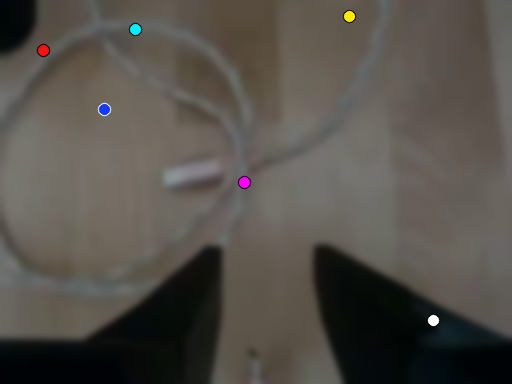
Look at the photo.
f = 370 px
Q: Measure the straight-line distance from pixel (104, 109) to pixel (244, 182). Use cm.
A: 7.0 centimeters
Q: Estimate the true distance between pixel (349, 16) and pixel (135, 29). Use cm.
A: 9.5 centimeters
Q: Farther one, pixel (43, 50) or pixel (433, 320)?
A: pixel (43, 50)
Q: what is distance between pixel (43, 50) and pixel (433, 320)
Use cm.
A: 18.3 centimeters
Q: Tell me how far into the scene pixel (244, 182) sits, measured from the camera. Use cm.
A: 15.1 centimeters
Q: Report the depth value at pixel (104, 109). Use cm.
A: 15.7 centimeters
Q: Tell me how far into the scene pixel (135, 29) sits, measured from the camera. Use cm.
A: 16.3 centimeters
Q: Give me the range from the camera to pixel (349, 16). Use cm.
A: 16.3 centimeters
